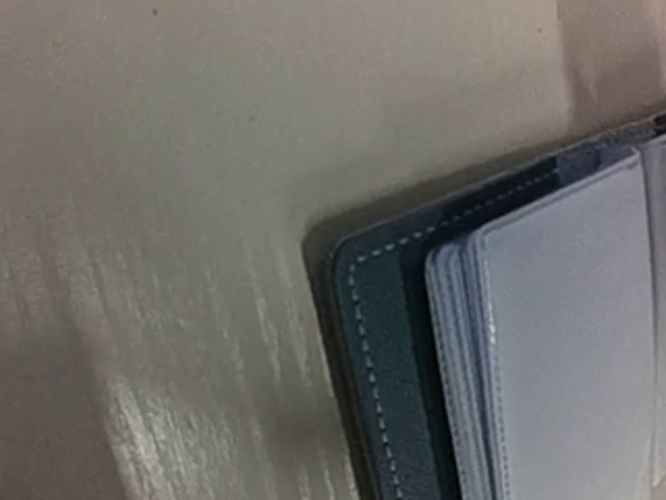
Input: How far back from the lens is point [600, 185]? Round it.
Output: 0.13 m
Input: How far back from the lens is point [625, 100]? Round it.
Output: 0.16 m
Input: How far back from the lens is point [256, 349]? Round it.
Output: 0.11 m
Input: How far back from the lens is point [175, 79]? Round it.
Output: 0.09 m
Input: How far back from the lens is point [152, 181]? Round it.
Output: 0.09 m
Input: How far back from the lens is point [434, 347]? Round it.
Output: 0.12 m
